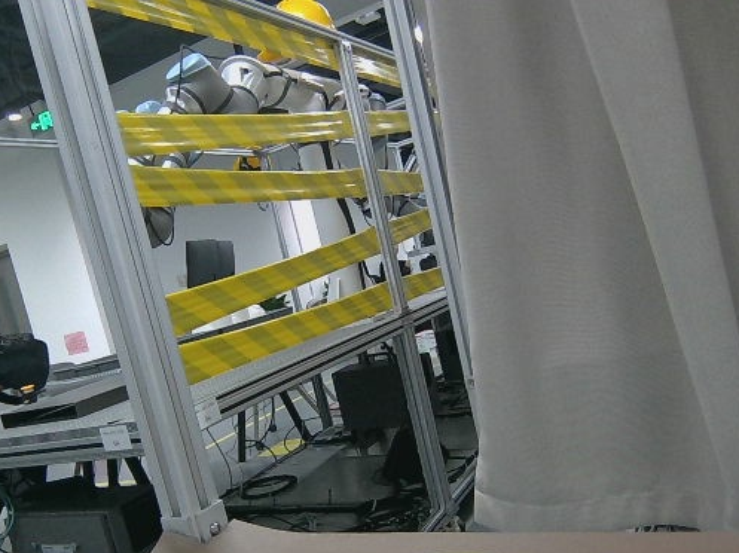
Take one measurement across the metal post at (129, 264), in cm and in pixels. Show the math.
Physical size ~ 3.8 cm
Edges: (94, 274), (150, 259)
Size in the image = sqrt((150 - 94)**2 + (274 - 259)**2) = 58 px
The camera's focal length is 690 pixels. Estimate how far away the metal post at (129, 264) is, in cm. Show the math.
Depth = focal length * physical size / size in the image = 690 * 3.8 / 58 = 45.2 cm
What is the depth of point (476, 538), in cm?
39.8
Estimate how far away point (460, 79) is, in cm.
90.6
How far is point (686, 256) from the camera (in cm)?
76.9
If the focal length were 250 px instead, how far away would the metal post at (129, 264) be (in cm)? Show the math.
Depth = focal length * physical size / size in the image = 250 * 3.8 / 58 = 16.4 cm
